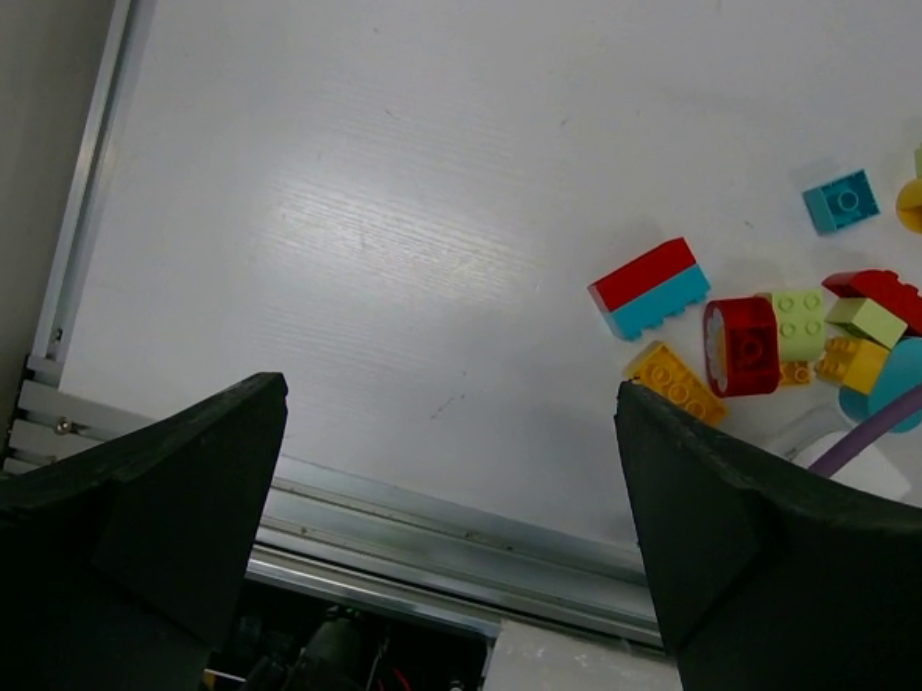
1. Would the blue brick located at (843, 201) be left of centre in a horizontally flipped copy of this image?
yes
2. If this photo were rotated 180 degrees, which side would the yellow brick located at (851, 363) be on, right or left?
left
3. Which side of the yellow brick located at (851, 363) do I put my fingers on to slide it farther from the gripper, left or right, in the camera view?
left
